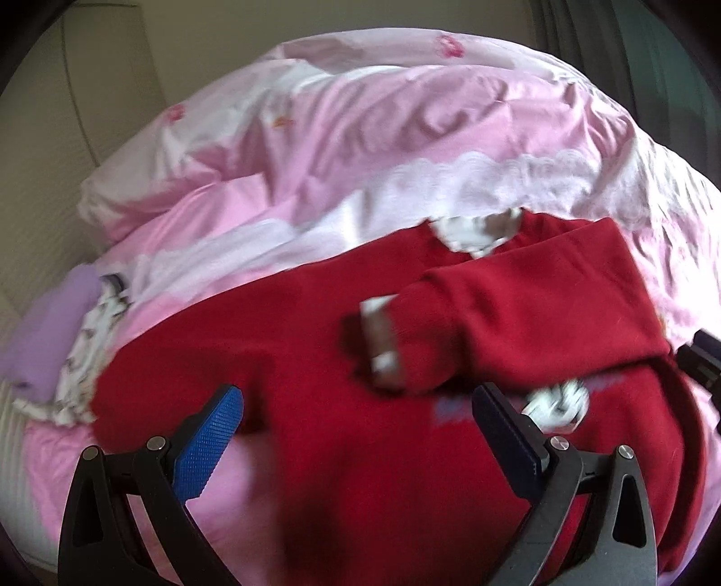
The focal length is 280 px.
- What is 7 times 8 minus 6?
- 50
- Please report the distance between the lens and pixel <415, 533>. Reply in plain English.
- Approximately 10.5 cm.
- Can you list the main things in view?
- There is a long-sleeved red top, crumpled pink and white bedding, a folded purple cloth, a dark curtain, and black gripper fingers with blue pads.
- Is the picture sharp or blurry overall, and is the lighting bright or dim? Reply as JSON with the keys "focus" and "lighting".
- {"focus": "blurry", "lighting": "dim"}
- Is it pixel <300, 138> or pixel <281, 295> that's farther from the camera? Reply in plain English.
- pixel <300, 138>
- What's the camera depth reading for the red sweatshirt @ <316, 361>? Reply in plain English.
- 18.8 cm or so.
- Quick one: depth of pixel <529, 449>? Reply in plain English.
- Close to 6.4 cm.
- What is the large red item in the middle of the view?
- It is a long-sleeved red top, like a sweatshirt, with one sleeve folded across it.
